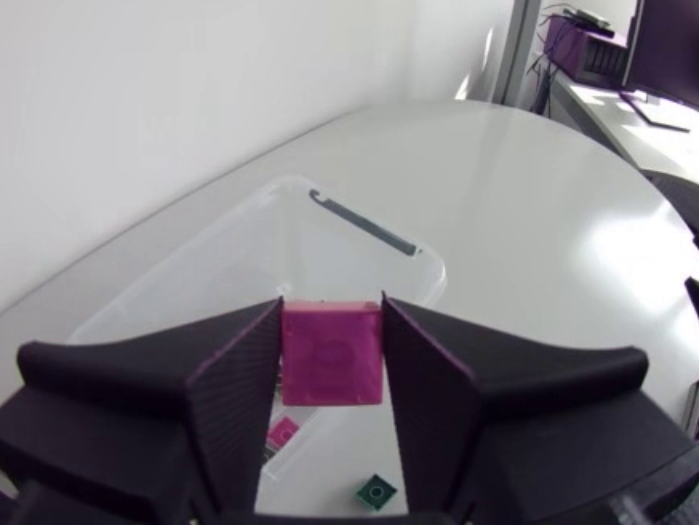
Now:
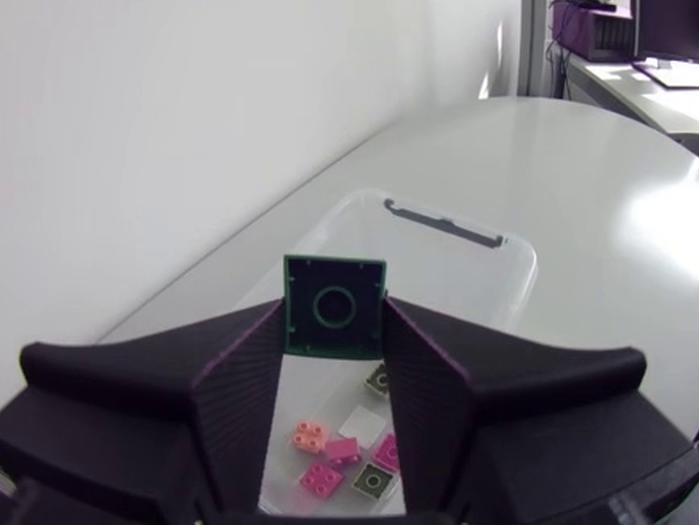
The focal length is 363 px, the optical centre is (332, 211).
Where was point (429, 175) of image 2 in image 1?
[380, 168]
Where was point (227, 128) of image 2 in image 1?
[184, 95]
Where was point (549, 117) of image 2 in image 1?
[520, 131]
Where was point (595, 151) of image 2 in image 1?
[559, 172]
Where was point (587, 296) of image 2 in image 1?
[516, 319]
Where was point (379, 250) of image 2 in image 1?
[301, 239]
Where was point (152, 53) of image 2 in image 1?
[119, 14]
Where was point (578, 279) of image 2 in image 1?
[510, 299]
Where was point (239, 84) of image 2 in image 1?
[201, 52]
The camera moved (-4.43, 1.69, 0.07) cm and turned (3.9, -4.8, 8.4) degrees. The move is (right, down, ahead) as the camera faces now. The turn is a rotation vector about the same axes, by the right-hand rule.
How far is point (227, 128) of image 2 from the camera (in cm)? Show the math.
Same point in image 1: (184, 95)
Lens distortion: too large to triangulate
Depth ~ 53.9 cm
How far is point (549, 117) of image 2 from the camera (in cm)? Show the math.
Same point in image 1: (520, 131)
Lens distortion: too large to triangulate
Depth ~ 73.7 cm
